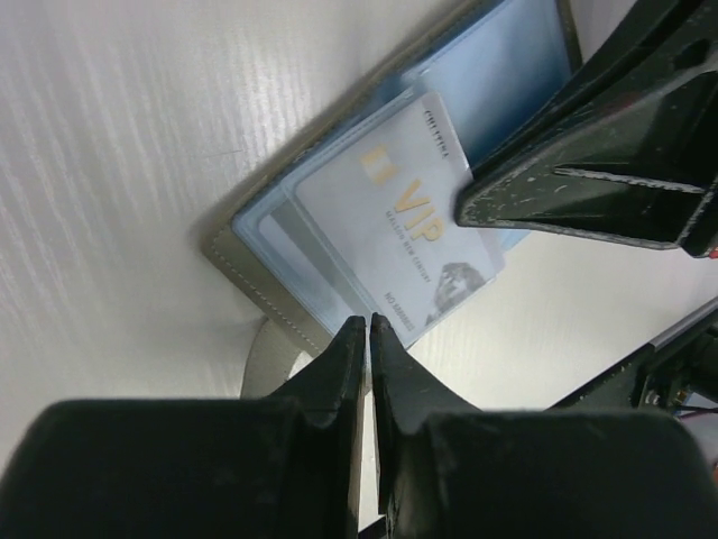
I want to know how far the surface at x=258, y=88 is from the camera. Reply in plain English.
The camera is separated from the surface at x=258, y=88 by 12.5 cm.

Could you estimate how much farther the surface at x=571, y=177 is from the camera than the surface at x=53, y=307? Reply in plain English.
The distance from the camera to the surface at x=571, y=177 exceeds that to the surface at x=53, y=307 by 3.4 cm.

What's the camera depth reading for the surface at x=230, y=53? Reply in plain English.
The z-distance from the camera to the surface at x=230, y=53 is 11.8 cm.

Range to the surface at x=25, y=85? Reply in plain English.
The estimated depth of the surface at x=25, y=85 from the camera is 9.8 cm.

